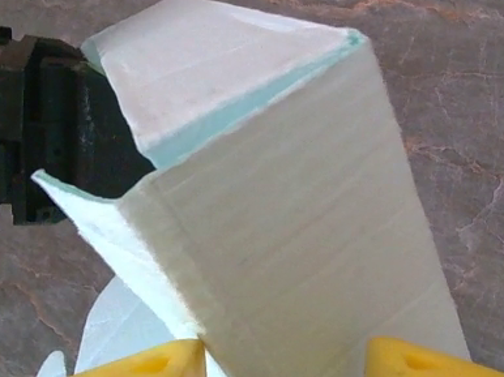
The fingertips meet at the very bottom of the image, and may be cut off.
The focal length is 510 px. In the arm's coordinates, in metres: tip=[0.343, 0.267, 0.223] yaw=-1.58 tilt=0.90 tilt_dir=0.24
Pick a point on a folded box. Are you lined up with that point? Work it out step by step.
Folded box: pixel (278, 239)
Where the gripper would land if lowered straight down: (285, 361)
Error right in the image ≈ 0.004 m
Error up in the image ≈ 0.018 m
Image right, in the arm's axes = (cos(yaw), sin(yaw)) = (cos(-1.58), sin(-1.58)) = (-0.009, -1.000)
Image up, in the arm's axes = (-sin(yaw), cos(yaw)) = (1.000, -0.009)
Move = error right · image right + error up · image up = 0.004 · (-0.009, -1.000) + 0.018 · (1.000, -0.009) = (0.018, -0.004) m
New position = tip + move = (0.343, 0.267) + (0.018, -0.004) = (0.361, 0.263) m
Distance to move = √(0.018² + (-0.004)²) = 0.018 m
Lined up (within 0.02 m)? 0.018 < 0.02, so yes
